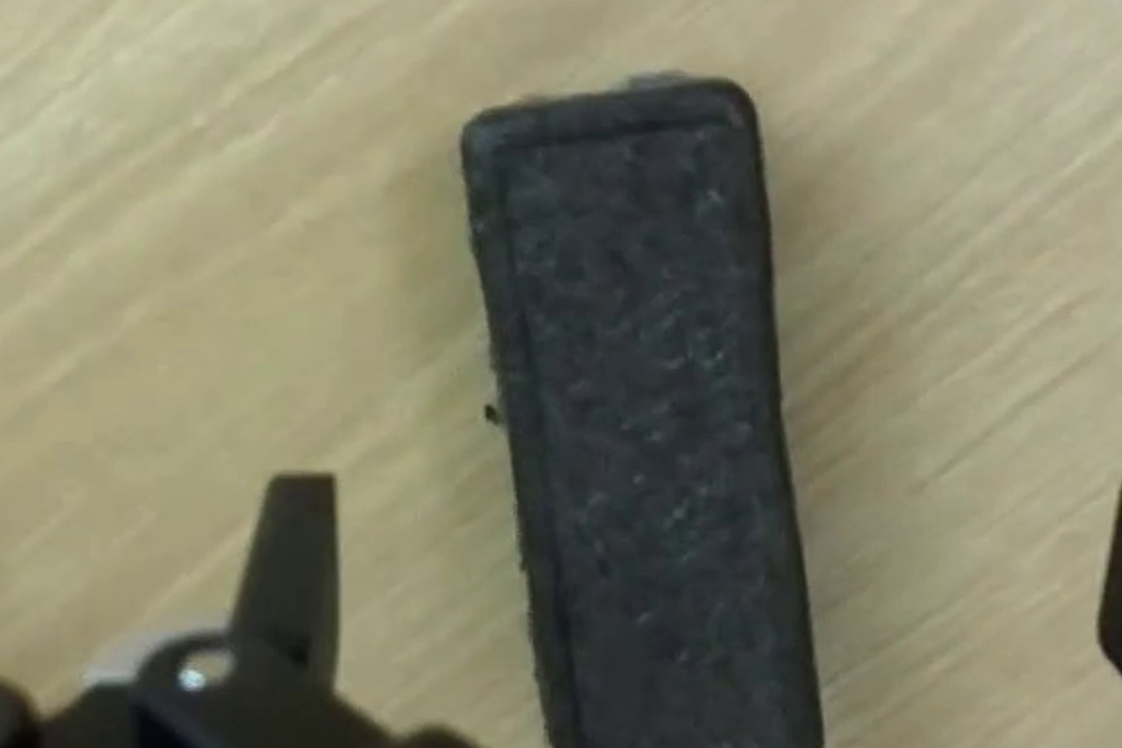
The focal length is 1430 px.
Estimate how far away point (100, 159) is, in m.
0.265
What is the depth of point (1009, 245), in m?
0.264
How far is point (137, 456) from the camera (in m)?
0.276
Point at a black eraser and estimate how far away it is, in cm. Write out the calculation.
Position in the image: (615, 180)
Endpoints: (511, 457), (780, 425)
Size in pixels = √((780 - 511)² + (457 - 425)²) = 271 px
Real size ≈ 4.6 cm
Distance from the camera = focal length × real size / size in pixels = 1430 × 4.6 / 271 = 24.3 cm
